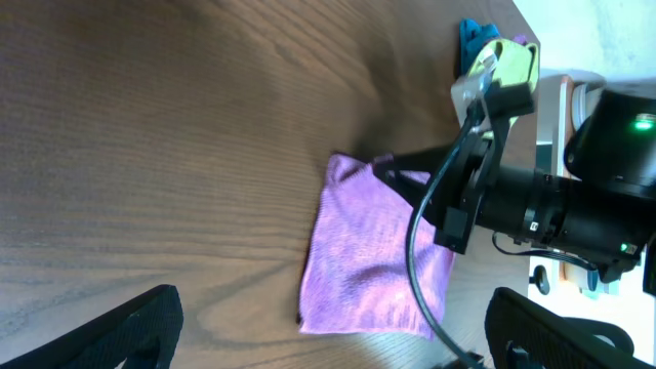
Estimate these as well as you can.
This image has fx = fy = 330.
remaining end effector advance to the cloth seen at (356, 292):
8.2 in
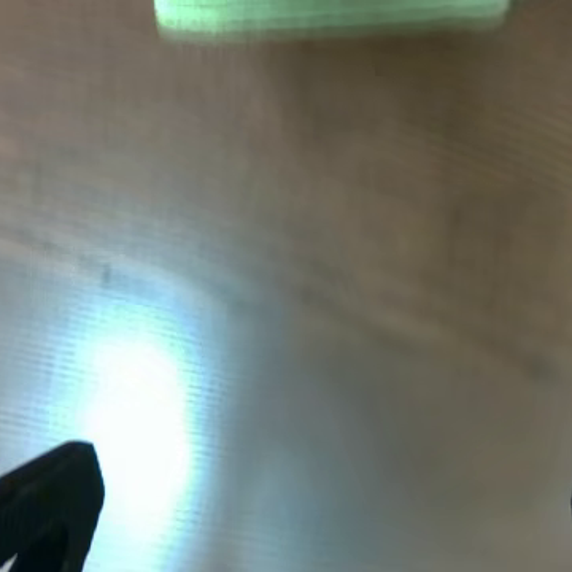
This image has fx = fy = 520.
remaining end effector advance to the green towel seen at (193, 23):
6.7 in
